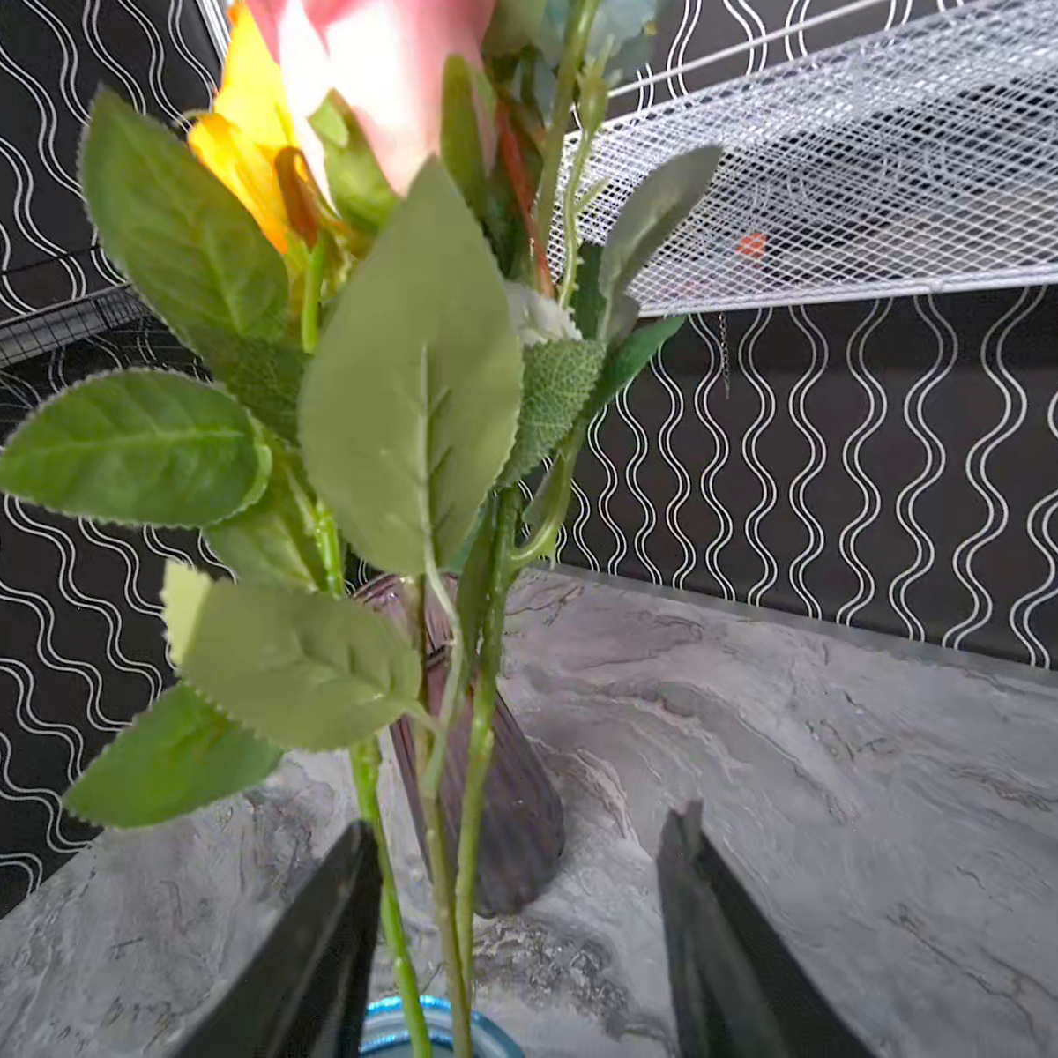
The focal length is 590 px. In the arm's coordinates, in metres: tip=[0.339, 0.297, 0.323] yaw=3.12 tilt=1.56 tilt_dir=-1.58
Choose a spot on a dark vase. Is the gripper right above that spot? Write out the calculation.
Dark vase: at (522, 835)
Going straight down, the gripper lands: below the picture
Error right in the picture: about -0.065 m
Error up in the picture: about 0.196 m
Picture right, in the arm's axes = (cos(yaw), sin(yaw)) = (cos(3.12), sin(3.12)) = (-1.000, 0.022)
Picture up, in the arm's axes = (-sin(yaw), cos(yaw)) = (-0.022, -1.000)
Move = error right * picture right + error up * picture up = -0.065 * (-1.000, 0.022) + 0.196 * (-0.022, -1.000) = (0.061, -0.197) m
Target = tip + move = (0.339, 0.297) + (0.061, -0.197) = (0.400, 0.100) m
Distance to move = sqrt(0.061^2 + (-0.197)^2) = 0.206 m
Lined up (within 0.02 m)? 0.206 >= 0.02, so no
